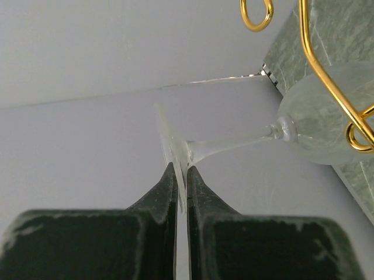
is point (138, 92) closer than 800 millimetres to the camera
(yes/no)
yes
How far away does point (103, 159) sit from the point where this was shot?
Estimated at 355 millimetres.
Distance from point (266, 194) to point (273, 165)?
Close to 64 millimetres.
